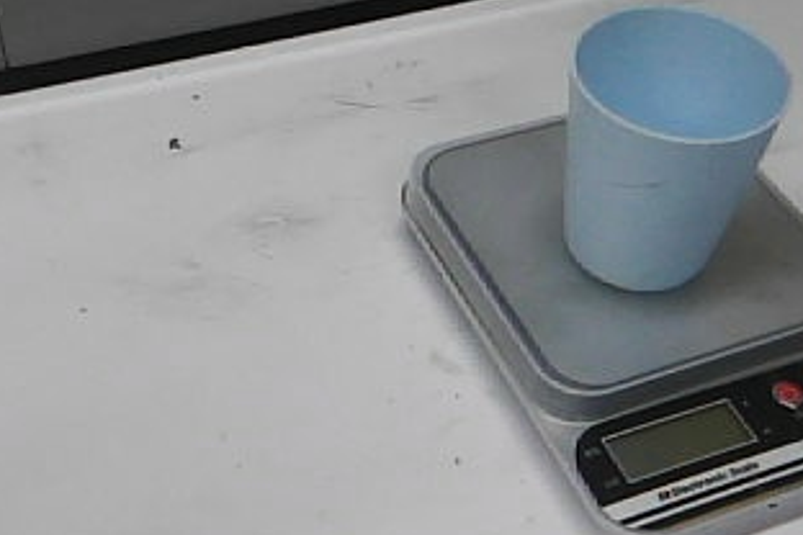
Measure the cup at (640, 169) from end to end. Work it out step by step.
Real span ≈ 10.2 cm
Edge pixels: (594, 277), (707, 15)
Span in pixels = √((707 - 594)² + (277 - 15)²) = 285 px
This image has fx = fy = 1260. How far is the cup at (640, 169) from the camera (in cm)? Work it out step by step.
Distance = focal length × real span / span in pixels = 1260 × 10.2 / 285 = 45.1 cm
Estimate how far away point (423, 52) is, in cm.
63.7
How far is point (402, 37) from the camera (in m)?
0.644
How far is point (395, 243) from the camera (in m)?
0.544
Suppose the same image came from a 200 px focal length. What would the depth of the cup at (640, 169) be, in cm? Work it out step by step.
Distance = focal length × real span / span in pixels = 200 × 10.2 / 285 = 7.2 cm
